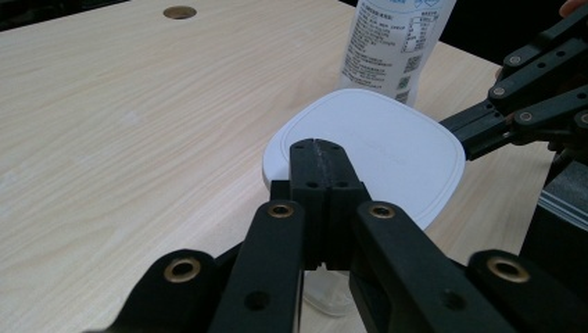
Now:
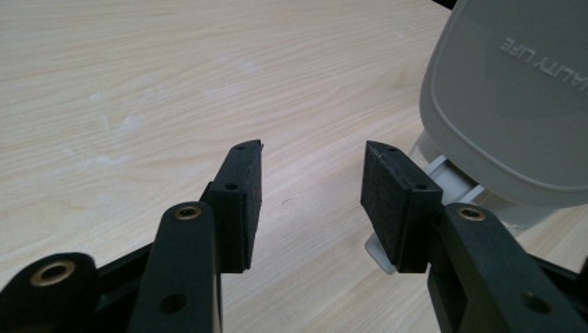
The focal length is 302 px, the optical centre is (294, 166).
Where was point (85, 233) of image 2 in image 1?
out of view
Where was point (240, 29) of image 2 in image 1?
[122, 73]
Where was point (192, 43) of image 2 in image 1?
[64, 102]
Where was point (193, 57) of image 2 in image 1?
[65, 119]
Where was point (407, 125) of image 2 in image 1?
hidden
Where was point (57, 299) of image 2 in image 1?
on the gripper
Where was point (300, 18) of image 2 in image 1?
[189, 46]
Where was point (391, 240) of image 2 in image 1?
on the gripper
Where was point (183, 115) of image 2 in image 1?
[53, 196]
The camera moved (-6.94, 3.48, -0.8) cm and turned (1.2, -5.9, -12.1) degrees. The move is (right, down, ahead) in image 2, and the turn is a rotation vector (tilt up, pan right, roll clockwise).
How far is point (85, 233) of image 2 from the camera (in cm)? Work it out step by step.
Match in image 1: out of view, so can't triangulate
Depth by eye ~ 18.1 cm
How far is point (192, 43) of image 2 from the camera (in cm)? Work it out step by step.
Match in image 1: (64, 102)
Lens distortion: small
With the camera's turn undone = (64, 102) rotated by (-1.2, 5.9, 12.1) degrees = (127, 72)
Disparity in x = 127 - 192 = -65 px
Pixels from centre = 127 - 294 = -167 px
Depth = (focal length * move right - pixels from centre * move ahead) / disparity = (302 * (-6.94) - (-167) * (-0.8)) / (-65) = (-2095.88 - 133.6) / (-65) = -2229.48 / (-65) = 34.3 cm
